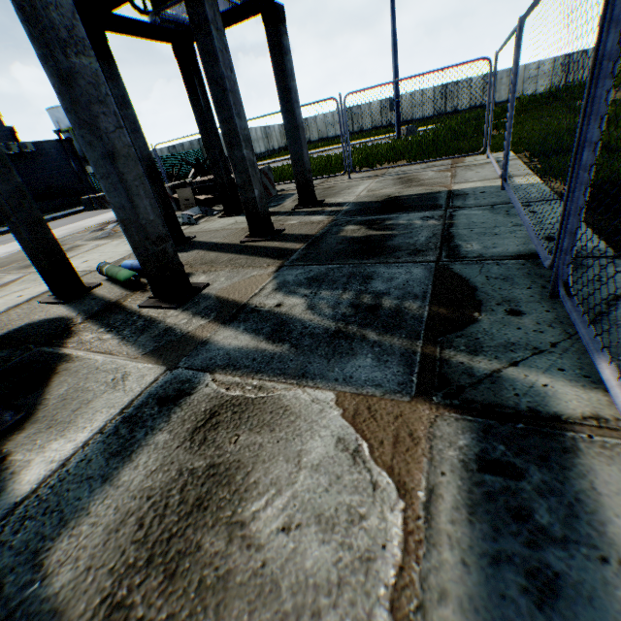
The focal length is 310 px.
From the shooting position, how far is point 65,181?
25.6 metres

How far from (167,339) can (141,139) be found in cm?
448

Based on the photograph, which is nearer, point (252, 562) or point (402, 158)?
point (252, 562)

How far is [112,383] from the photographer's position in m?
2.47

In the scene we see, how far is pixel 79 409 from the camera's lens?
2264mm

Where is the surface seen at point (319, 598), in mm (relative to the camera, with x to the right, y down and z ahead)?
(32, 1013, 1093)

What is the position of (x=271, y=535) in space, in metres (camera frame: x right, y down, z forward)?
(-0.16, 0.94, 1.30)

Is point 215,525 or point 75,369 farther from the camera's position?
point 75,369

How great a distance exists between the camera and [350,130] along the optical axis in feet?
133

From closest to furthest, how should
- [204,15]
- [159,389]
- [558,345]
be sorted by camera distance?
[558,345] → [159,389] → [204,15]

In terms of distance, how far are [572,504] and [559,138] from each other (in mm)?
10519

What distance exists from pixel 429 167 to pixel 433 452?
9.00m

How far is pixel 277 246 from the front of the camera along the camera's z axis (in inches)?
191

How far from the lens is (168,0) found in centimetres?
559

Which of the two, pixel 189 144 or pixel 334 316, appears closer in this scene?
pixel 334 316

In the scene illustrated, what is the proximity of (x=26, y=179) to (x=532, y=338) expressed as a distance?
107 ft

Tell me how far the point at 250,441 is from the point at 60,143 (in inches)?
1339

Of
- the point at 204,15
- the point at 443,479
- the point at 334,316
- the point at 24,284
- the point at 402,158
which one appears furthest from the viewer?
the point at 402,158

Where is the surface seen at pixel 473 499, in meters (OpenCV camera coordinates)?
(0.67, 0.77, 1.27)

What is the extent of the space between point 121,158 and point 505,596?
3.97 metres

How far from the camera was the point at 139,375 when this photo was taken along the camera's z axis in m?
2.51

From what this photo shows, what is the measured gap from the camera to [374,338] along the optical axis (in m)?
2.34

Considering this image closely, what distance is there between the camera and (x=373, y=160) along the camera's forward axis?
11.0 m
